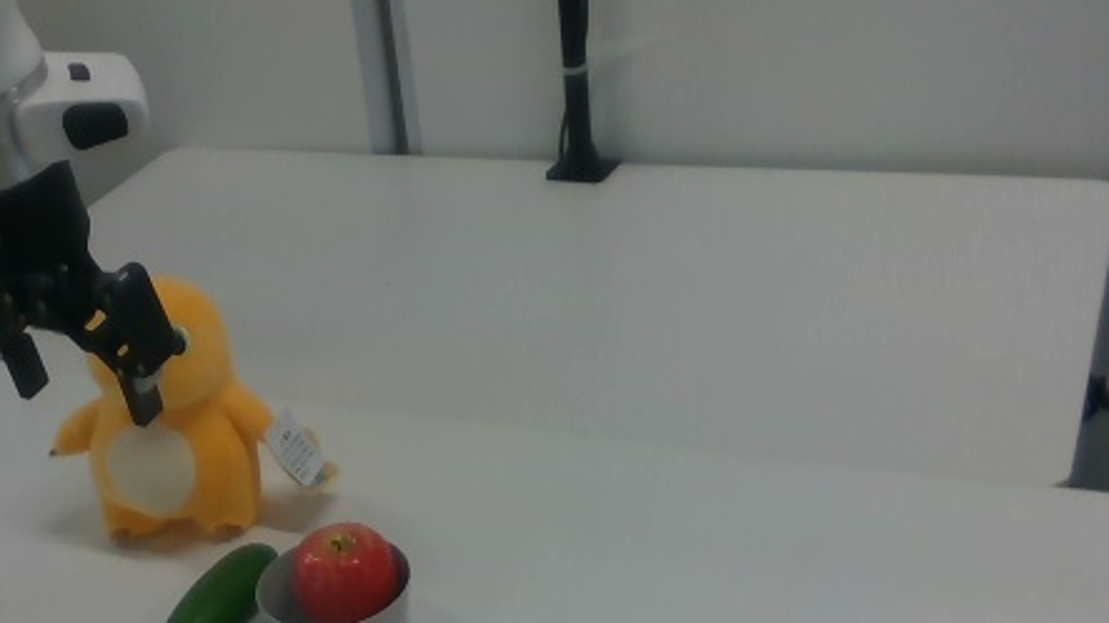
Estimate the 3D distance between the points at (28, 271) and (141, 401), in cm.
10.5
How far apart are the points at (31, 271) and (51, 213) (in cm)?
3.3
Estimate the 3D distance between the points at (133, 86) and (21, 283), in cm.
13.8
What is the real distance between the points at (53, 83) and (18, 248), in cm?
9.0
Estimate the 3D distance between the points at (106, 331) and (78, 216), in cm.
6.8
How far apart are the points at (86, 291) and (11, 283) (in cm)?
5.4
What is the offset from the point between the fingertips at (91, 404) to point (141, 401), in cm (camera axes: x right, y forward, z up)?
3.6, -4.0, -0.1
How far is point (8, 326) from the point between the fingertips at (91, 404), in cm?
7.1
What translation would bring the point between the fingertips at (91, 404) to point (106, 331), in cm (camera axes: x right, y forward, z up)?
2.0, -6.3, 3.8
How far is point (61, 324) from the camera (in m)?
0.856
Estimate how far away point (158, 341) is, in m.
0.859
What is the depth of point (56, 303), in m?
0.850
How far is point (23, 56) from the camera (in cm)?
76.6
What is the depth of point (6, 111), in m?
0.763
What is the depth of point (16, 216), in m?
0.800
